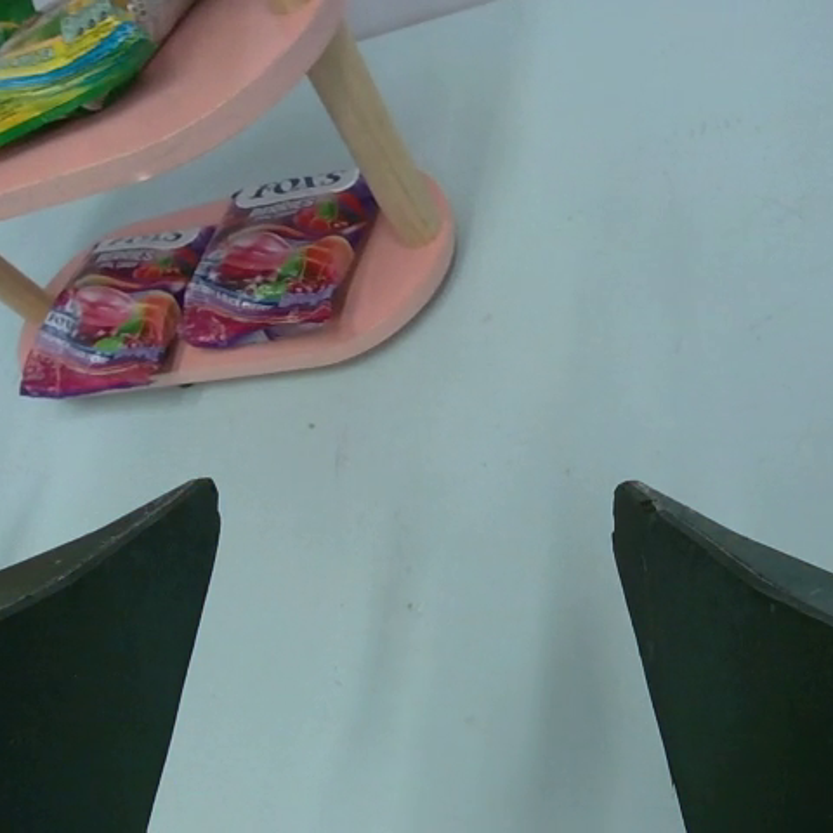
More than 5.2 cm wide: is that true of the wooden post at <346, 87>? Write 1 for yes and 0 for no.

0

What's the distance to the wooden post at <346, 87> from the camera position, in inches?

13.7 in

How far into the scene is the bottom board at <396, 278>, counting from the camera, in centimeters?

42.8 cm

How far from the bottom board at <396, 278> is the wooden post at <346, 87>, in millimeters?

117 mm

